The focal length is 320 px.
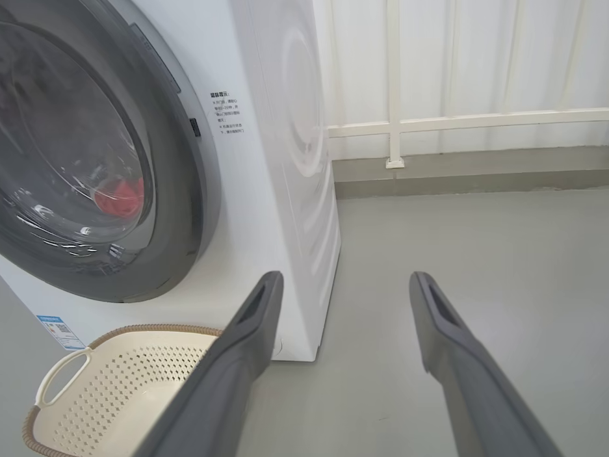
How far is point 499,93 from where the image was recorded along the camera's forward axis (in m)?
1.22

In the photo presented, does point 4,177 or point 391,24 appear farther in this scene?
point 391,24

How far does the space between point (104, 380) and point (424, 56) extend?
4.690 ft

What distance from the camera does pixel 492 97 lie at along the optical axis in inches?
48.53

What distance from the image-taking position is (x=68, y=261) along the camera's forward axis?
0.56 m

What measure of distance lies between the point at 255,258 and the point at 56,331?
56.9cm

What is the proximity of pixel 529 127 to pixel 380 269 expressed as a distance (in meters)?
1.04

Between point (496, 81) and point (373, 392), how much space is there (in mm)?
1247

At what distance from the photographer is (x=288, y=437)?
1.748 feet

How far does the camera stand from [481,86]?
48.30 inches

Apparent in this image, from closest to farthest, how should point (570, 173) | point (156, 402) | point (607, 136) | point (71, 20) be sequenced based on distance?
point (71, 20)
point (156, 402)
point (570, 173)
point (607, 136)

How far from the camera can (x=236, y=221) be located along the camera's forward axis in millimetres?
485

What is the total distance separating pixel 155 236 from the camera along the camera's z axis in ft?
1.56

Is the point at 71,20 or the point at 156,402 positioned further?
the point at 156,402

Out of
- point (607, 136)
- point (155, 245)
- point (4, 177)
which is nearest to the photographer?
point (155, 245)

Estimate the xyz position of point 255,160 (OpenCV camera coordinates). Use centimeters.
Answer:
(-6.3, -8.7, 43.1)

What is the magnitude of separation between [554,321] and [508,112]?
0.92 metres

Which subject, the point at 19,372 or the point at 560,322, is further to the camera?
the point at 19,372

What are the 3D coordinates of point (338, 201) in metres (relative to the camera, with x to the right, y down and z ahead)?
(0.146, -0.113, 1.350)

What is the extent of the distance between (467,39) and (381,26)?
322 millimetres

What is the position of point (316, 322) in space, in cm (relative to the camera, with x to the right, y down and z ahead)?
(2.4, 19.8, 65.3)

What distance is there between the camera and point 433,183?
4.063ft

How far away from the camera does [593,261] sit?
0.76 meters
